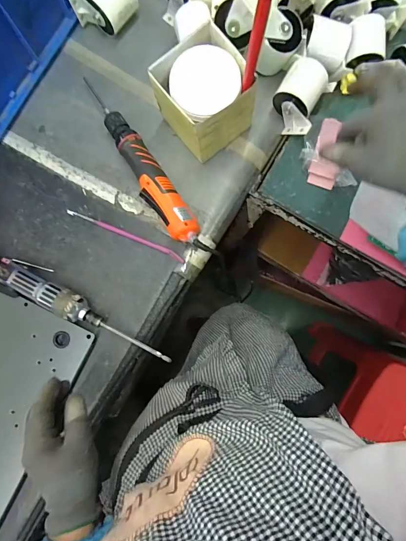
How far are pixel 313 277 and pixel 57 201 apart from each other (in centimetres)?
68.5

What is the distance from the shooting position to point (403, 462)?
191 millimetres

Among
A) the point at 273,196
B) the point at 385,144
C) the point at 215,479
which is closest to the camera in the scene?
the point at 215,479

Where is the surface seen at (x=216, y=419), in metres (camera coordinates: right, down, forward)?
(0.013, 0.137, 0.285)

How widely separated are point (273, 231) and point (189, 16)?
1.732ft

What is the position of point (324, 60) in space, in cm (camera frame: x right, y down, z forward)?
(19.0, -32.8, 50.4)

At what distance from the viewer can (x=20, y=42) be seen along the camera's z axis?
1.617 feet

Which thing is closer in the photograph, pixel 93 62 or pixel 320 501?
pixel 320 501

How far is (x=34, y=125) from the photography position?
0.533 meters

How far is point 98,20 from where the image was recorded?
525 millimetres

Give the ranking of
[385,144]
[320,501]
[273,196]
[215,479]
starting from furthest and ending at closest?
[273,196] > [385,144] > [215,479] > [320,501]

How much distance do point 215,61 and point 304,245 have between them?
1.872ft

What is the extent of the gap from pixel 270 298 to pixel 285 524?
1.190 metres

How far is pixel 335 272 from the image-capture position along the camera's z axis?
0.885 meters

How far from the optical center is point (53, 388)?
1.213ft

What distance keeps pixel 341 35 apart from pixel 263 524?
2.049 ft

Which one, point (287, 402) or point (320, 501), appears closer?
point (320, 501)

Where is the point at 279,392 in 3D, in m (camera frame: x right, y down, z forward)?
(0.093, 0.147, 0.374)

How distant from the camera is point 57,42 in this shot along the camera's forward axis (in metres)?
0.542

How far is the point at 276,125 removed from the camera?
0.533 metres

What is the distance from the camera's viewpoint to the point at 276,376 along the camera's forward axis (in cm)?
40.1

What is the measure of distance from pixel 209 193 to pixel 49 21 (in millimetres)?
371

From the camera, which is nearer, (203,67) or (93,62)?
(203,67)
